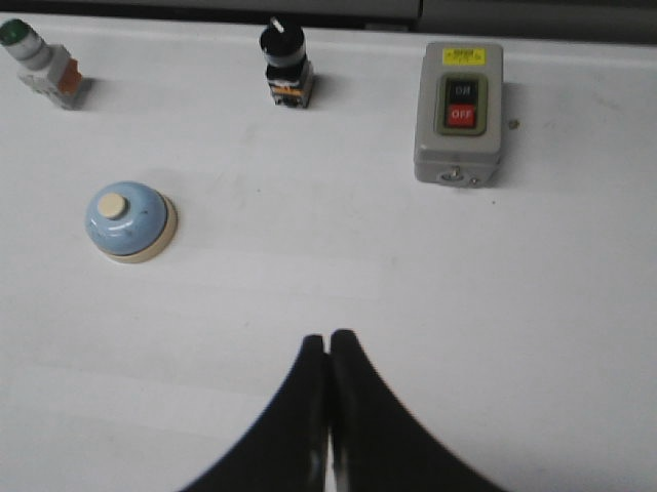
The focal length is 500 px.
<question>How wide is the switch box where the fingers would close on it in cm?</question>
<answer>Approx. 5.7 cm.</answer>
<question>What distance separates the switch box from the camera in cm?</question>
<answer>Approx. 35.9 cm.</answer>
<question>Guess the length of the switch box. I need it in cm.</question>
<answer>Approx. 10.6 cm.</answer>
